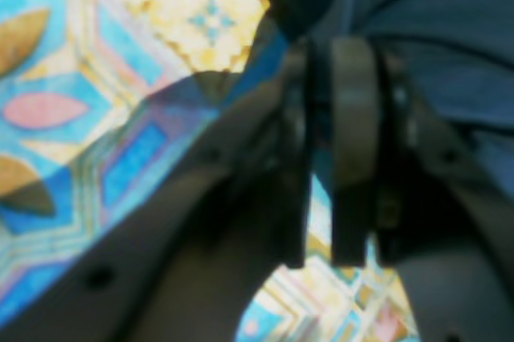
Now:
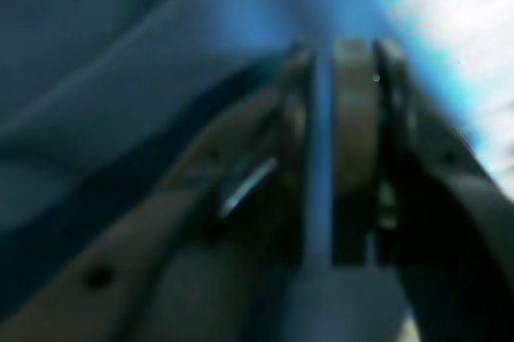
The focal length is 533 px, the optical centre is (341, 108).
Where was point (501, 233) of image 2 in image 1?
on the gripper
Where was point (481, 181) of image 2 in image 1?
on the gripper
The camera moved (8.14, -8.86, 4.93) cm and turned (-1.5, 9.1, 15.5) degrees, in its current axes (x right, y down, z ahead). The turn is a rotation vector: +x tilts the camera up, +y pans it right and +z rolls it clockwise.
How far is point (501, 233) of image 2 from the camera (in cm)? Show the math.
Match in image 1: it moves with the camera, so can't triangulate
Depth ≈ 6.8 cm
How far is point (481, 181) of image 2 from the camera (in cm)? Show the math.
Match in image 1: it moves with the camera, so can't triangulate
Depth ≈ 7.9 cm
